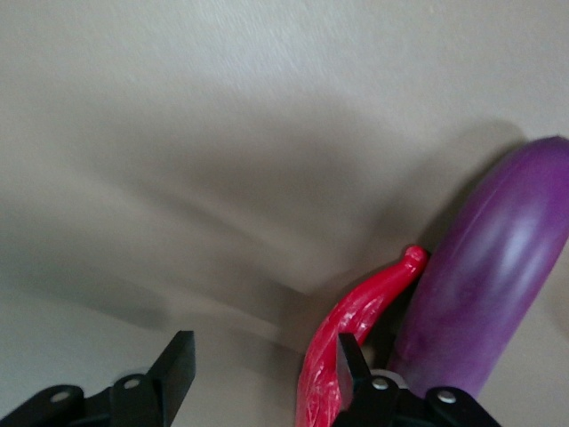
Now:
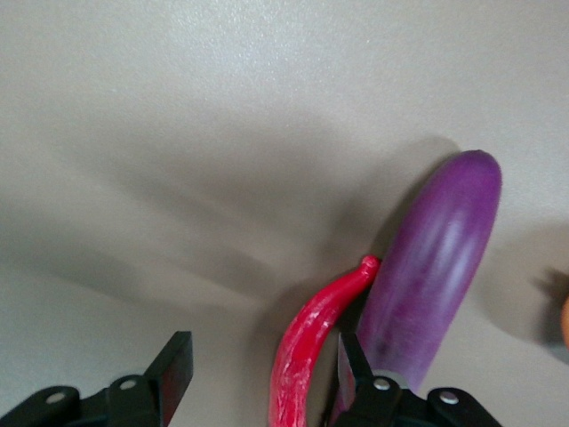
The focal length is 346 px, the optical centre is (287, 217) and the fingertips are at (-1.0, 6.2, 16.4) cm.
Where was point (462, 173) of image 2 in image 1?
[536, 161]
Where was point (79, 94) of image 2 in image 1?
[92, 83]
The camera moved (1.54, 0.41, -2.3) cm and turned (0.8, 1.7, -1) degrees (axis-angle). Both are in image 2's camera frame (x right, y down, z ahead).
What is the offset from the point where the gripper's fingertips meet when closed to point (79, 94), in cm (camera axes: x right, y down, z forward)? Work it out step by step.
Same point in image 1: (92, 83)
Lens distortion: small
With the camera's turn undone = (92, 83) rotated by (-0.8, -1.7, 1) degrees = (82, 83)
Shift in y = 83 − 94 = -11 px
Pixels from centre = 83 − 217 = -134 px
Depth = (focal length × move down − pixels from centre × move ahead) / shift = (346 × 0.41 − (-134) × (-2.3)) / (-11) = (141.86 − 308.2) / (-11) = -166.34 / (-11) = 15.1 cm
Right of the camera = (x − centre x) × depth / focal length = (79 − 287) × 15.1 / 346 = -9.1 cm
Down from the camera = (y − centre y) × depth / focal length = (94 − 217) × 15.1 / 346 = -5.4 cm
Offset = (right, down, depth) − fingertips = (-9.1, -5.4, 15.1) − (-1.0, 6.2, 16.4) = (-8.1, -11.6, -1.3) cm
Is that point where the fingertips would close? no
